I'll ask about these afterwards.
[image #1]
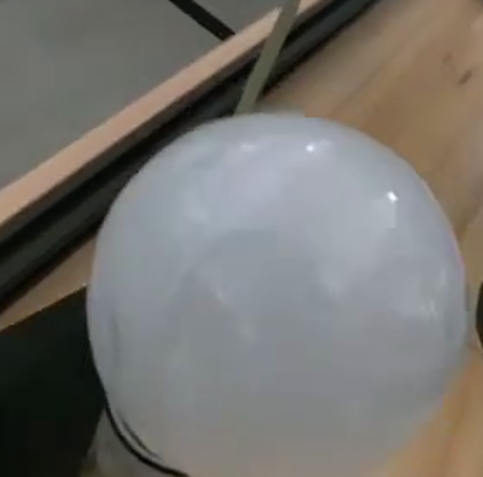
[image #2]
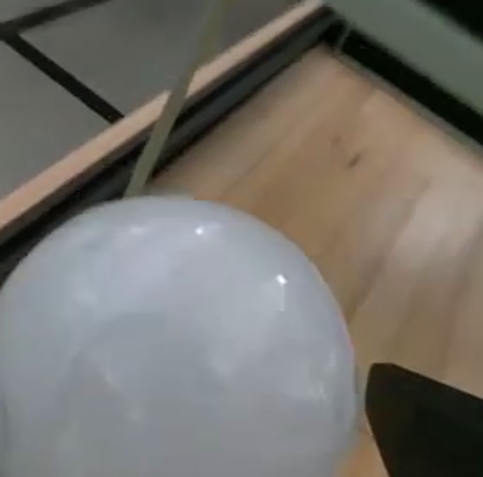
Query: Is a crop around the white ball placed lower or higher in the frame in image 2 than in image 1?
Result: lower
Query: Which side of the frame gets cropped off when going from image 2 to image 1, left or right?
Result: right
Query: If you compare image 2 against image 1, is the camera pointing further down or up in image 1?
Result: down
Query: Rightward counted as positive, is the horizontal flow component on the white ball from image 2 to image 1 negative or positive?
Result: positive
